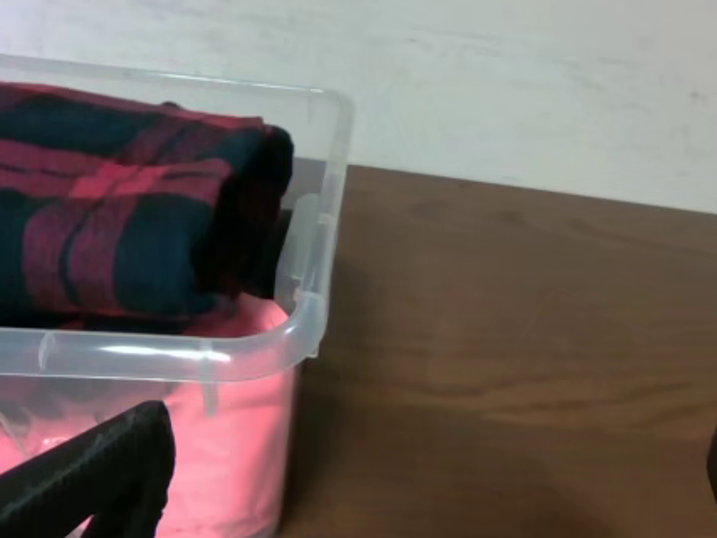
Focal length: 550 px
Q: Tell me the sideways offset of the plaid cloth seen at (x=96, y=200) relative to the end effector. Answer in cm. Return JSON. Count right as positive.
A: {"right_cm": -11.1}
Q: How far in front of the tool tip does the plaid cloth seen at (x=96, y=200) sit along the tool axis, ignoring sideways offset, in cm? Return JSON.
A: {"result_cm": 9.2}
